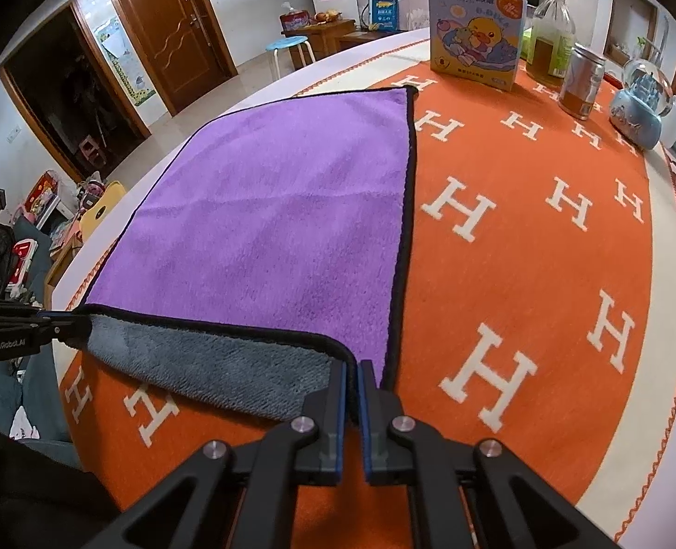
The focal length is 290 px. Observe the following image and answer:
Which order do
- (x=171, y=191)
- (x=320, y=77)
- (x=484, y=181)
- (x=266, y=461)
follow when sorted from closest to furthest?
(x=266, y=461) < (x=484, y=181) < (x=171, y=191) < (x=320, y=77)

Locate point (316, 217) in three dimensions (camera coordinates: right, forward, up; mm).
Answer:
(-15, 202, 41)

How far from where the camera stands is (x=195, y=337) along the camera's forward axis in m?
0.16

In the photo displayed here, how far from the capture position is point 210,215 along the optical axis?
22.5 cm

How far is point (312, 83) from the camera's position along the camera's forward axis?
344mm

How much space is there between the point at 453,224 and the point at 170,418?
23.7 cm

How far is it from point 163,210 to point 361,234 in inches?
8.15

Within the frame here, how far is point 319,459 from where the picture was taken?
61mm

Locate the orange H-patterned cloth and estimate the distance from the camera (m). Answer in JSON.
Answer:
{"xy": [511, 263], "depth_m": 0.163}

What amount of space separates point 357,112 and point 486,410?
288 mm

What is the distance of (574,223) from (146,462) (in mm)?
376

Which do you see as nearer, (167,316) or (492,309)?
(492,309)

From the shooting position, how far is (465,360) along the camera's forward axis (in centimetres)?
14.1

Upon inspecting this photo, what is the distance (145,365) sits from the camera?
15.6 cm

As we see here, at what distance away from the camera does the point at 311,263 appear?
18.4 centimetres

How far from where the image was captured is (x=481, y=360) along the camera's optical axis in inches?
5.46

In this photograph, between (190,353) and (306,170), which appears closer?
(190,353)

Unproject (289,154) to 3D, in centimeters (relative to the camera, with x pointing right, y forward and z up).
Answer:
(-4.6, 24.6, 11.2)
